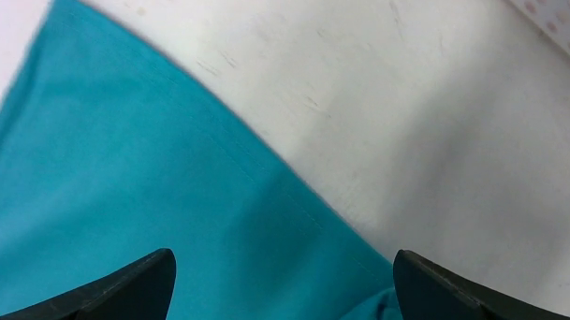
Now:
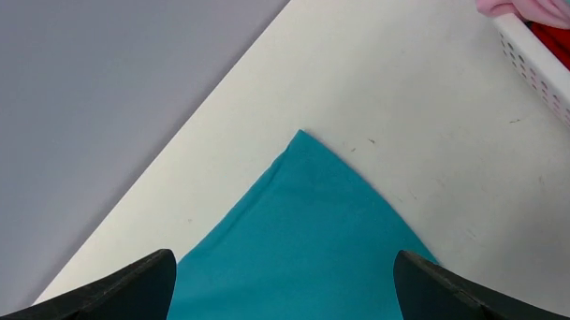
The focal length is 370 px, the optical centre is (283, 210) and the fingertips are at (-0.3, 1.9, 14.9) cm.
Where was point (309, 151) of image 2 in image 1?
[76, 22]
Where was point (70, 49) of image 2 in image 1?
out of view
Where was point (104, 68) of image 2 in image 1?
out of view
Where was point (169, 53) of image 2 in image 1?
out of view
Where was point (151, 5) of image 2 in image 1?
out of view
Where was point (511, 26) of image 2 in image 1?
out of view
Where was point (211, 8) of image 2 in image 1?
out of view
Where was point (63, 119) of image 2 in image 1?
out of view
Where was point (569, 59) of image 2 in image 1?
out of view
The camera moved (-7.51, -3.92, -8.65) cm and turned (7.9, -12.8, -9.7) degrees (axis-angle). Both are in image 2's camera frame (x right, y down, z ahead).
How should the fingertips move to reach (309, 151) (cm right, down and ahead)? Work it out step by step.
Same point in image 1: (76, 22)
Lens distortion: small
Corrected for the turn = (76, 22) rotated by (-7.9, 12.8, 9.7) degrees = (207, 73)
Parallax in x = 207 - 309 = -102 px
Pixels from centre = 207 - 283 = -76 px
Depth = (focal length * move right - pixels from centre * move ahead) / parallax = (370 * (-7.51) - (-76) * (-8.65)) / (-102) = (-2778.7 - 657.4) / (-102) = -3436.1 / (-102) = 33.7 cm
Right of the camera = (x - centre x) * depth / focal length = (309 - 283) * 33.7 / 370 = 2.4 cm
Down from the camera = (y - centre y) * depth / focal length = (151 - 210) * 33.7 / 370 = -5.4 cm
Offset = (right, down, depth) - fingertips = (2.4, -5.4, 33.7) - (-0.3, 1.9, 14.9) = (2.7, -7.3, 18.8) cm
Would the fingertips close on that exact spot? no
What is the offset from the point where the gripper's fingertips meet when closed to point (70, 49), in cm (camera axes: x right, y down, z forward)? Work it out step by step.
Same point in image 1: out of view, so can't triangulate
Estimated depth: about 27.2 cm
Right of the camera: about -15.9 cm
Down from the camera: about -12.1 cm
Offset = (right, down, depth) - fingertips = (-15.9, -12.1, 27.2) - (-0.3, 1.9, 14.9) = (-15.6, -14.0, 12.3) cm
Would the fingertips close on that exact spot? no
